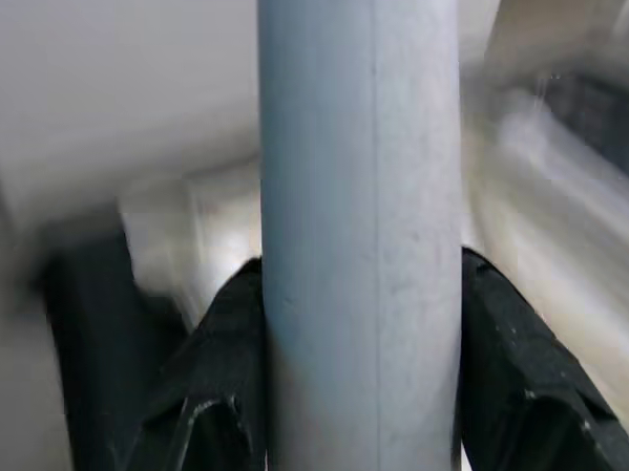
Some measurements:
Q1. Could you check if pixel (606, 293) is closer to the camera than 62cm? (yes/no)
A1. yes

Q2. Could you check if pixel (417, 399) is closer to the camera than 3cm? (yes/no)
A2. no

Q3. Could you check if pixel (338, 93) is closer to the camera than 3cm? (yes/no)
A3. no

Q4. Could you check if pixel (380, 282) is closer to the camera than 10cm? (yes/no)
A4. yes

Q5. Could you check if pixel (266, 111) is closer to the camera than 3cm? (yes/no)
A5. no

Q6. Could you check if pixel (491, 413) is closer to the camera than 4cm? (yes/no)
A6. no

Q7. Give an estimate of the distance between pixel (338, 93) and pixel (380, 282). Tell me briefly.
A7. About 2.8cm apart.

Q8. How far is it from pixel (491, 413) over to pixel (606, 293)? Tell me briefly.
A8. Roughly 27.3cm in a straight line.

